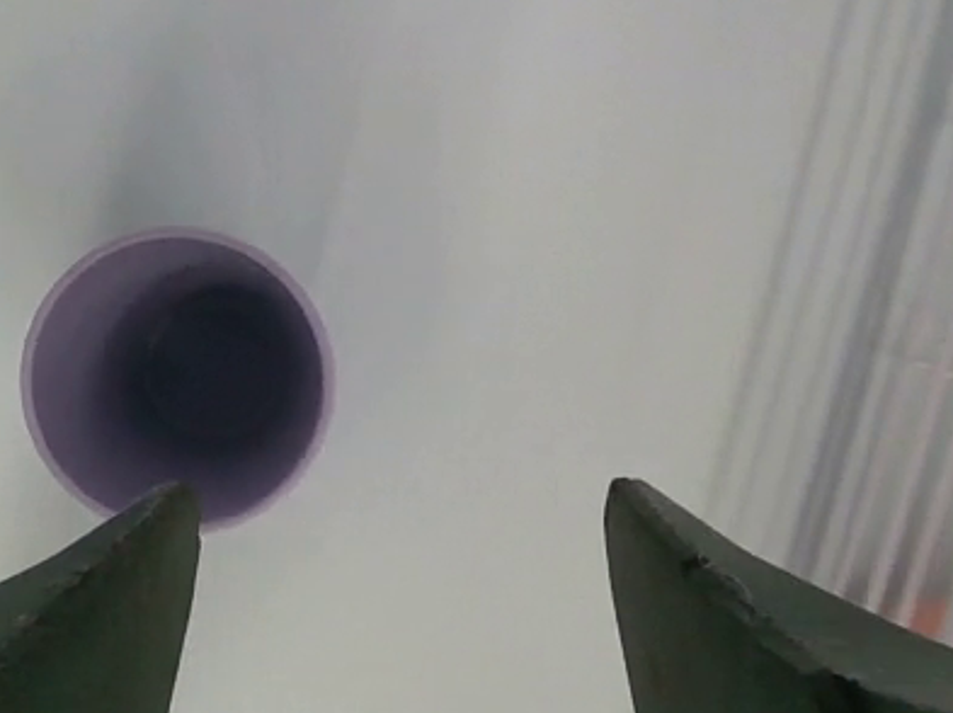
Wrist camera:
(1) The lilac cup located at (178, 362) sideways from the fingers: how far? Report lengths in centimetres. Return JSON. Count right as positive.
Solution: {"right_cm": -9.1}
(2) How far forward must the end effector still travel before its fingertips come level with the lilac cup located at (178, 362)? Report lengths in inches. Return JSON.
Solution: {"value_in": 6.6}
